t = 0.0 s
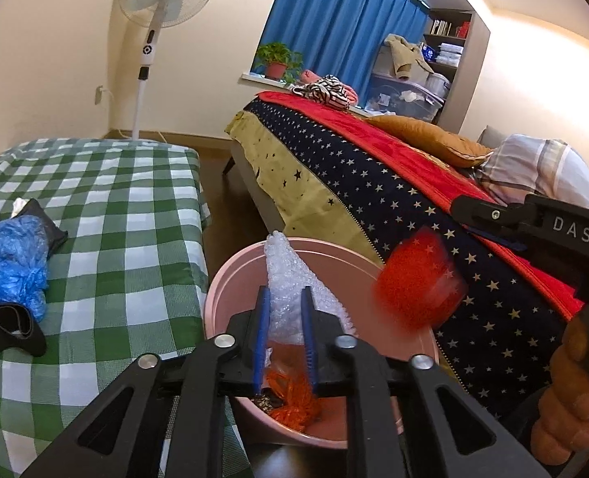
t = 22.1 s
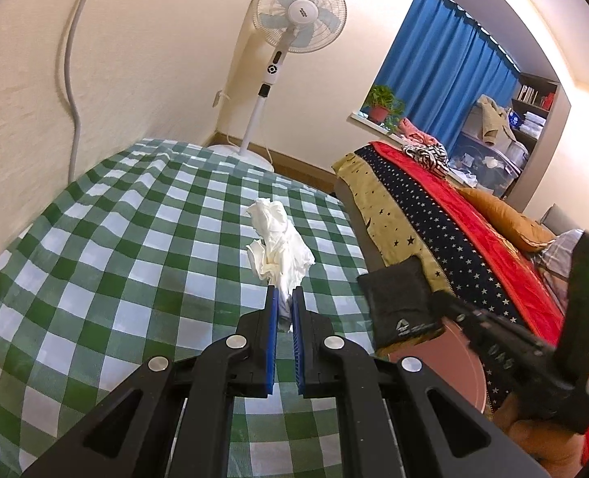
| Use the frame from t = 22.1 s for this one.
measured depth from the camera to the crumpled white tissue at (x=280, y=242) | 16.4 cm |
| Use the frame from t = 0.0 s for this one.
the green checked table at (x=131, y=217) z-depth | 23.5 cm |
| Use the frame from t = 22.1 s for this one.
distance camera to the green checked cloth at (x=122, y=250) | 23.0 cm |
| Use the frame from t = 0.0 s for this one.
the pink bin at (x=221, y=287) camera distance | 22.9 cm |
